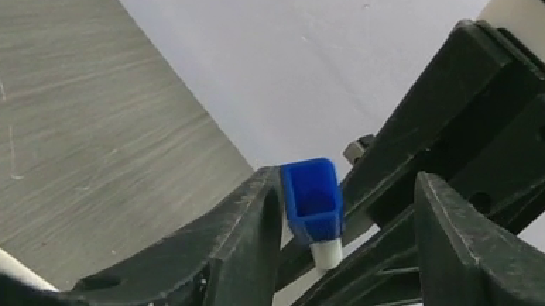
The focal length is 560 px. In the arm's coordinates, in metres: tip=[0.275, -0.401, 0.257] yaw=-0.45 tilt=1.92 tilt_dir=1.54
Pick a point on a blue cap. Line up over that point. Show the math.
Blue cap: at (309, 202)
Going straight down, the gripper lands: below the image
Gap right in the image ≈ -0.012 m
Gap up in the image ≈ -0.029 m (measured parallel to the ground, though from here the point appears above the landing spot)
Image right, in the arm's axes = (cos(yaw), sin(yaw)) = (cos(-0.45), sin(-0.45)) = (0.900, -0.435)
Image up, in the arm's axes = (-sin(yaw), cos(yaw)) = (0.435, 0.900)
Move = gap right * image right + gap up * image up = -0.012 * (0.900, -0.435) + (-0.029) * (0.435, 0.900) = (-0.023, -0.021) m
Target = tip + move = (0.275, -0.401) + (-0.023, -0.021) = (0.252, -0.422) m
Length of the move = sqrt((-0.023)^2 + (-0.021)^2) = 0.031 m
Lined up before moving (within 0.02 m)? 0.031 >= 0.02, so no
